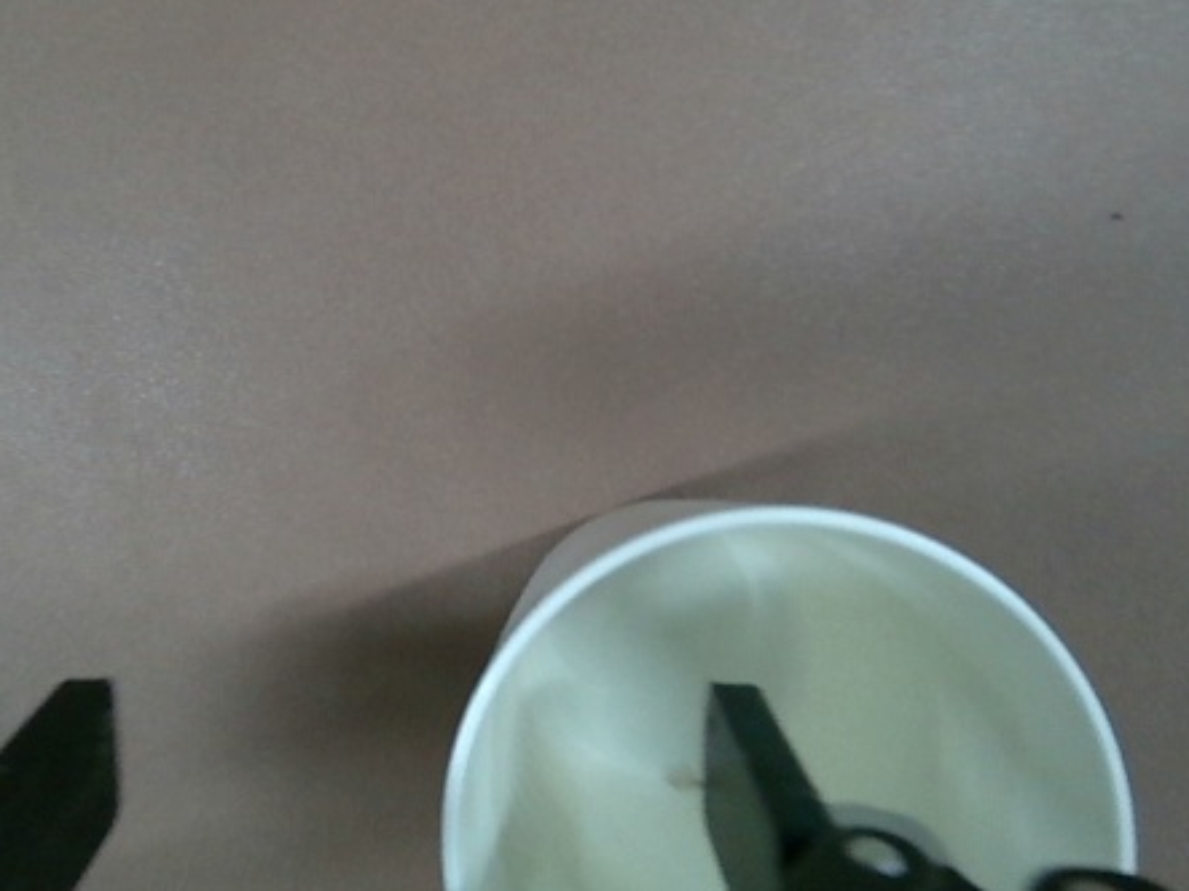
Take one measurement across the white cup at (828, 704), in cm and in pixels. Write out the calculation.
Physical span ≈ 7.9 cm
Edges: (447, 788), (1065, 652)
Span in the image = √((1065 - 447)² + (788 - 652)²) = 633 px
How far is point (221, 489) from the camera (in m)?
0.207
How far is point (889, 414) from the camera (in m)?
0.205
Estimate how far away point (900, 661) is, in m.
0.176
